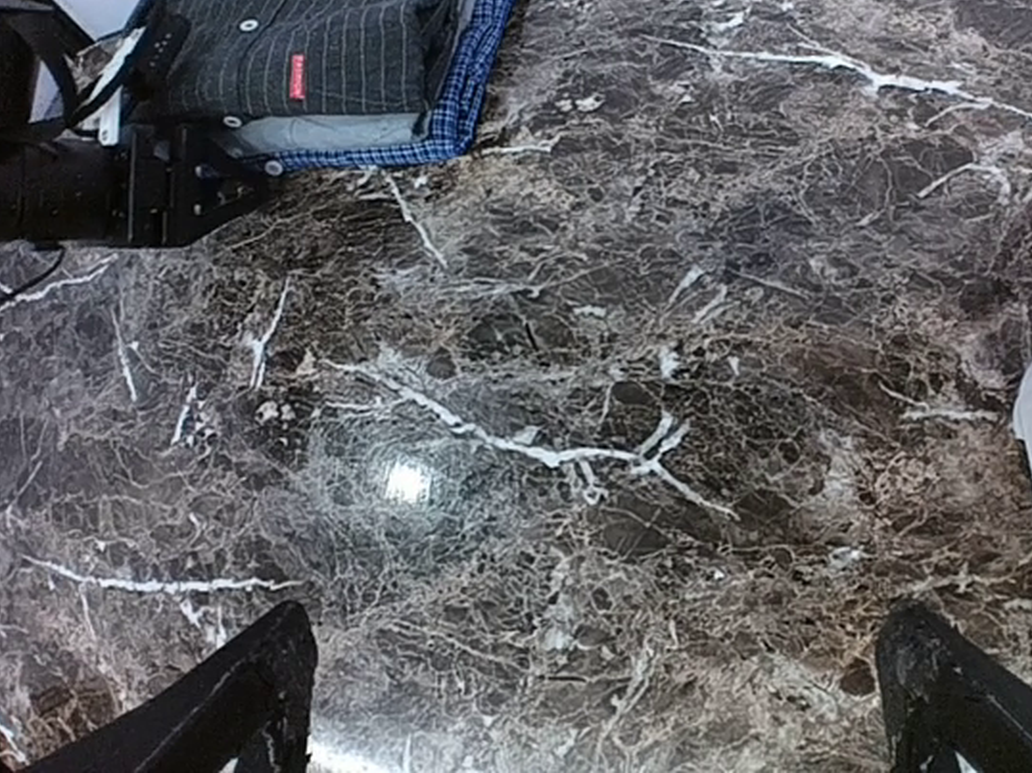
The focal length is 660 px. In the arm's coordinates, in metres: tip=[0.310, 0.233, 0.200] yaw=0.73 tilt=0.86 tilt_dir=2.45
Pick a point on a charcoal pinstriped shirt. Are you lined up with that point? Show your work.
Charcoal pinstriped shirt: at (325, 16)
Spot straight below the gripper: (673, 602)
Gap right in the picture ≈ -0.174 m
Gap up in the picture ≈ 0.295 m
Picture right, in the arm's axes = (cos(yaw), sin(yaw)) = (cos(0.73), sin(0.73)) = (0.745, 0.667)
Picture up, in the arm's axes = (-sin(yaw), cos(yaw)) = (-0.667, 0.745)
Move = gap right * picture right + gap up * picture up = -0.174 * (0.745, 0.667) + 0.295 * (-0.667, 0.745) = (-0.326, 0.104) m
New position = tip + move = (0.310, 0.233) + (-0.326, 0.104) = (-0.016, 0.337) m
Length of the move = sqrt((-0.326)^2 + 0.104^2) = 0.342 m
Lined up (within 0.02 m)? 0.342 >= 0.02, so no
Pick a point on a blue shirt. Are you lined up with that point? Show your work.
Blue shirt: at (469, 64)
Spot straight below the gripper: (673, 602)
Gap right in the picture ≈ -0.106 m
Gap up in the picture ≈ 0.295 m
Picture right, in the arm's axes = (cos(yaw), sin(yaw)) = (cos(0.73), sin(0.73)) = (0.745, 0.667)
Picture up, in the arm's axes = (-sin(yaw), cos(yaw)) = (-0.667, 0.745)
Move = gap right * picture right + gap up * picture up = -0.106 * (0.745, 0.667) + 0.295 * (-0.667, 0.745) = (-0.276, 0.149) m
New position = tip + move = (0.310, 0.233) + (-0.276, 0.149) = (0.034, 0.382) m
Length of the move = sqrt((-0.276)^2 + 0.149^2) = 0.314 m
Lined up (within 0.02 m)? 0.314 >= 0.02, so no
